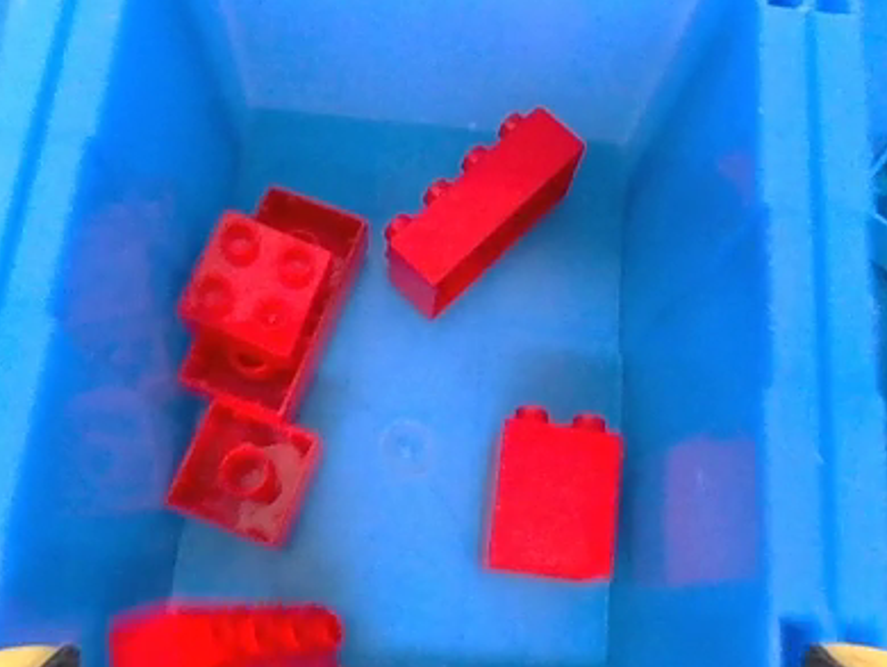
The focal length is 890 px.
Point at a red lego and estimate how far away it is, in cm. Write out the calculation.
Location: (515, 178)
Edge pixels: (395, 286), (566, 130)
Apparent span = √((566 - 395)² + (286 - 130)²) = 231 px
Physical span ≈ 6.8 cm
Distance = focal length · physical span / apparent span = 890 · 6.8 / 231 = 26.2 cm
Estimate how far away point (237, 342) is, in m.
0.23
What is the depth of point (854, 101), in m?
0.18
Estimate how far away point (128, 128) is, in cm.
18.9
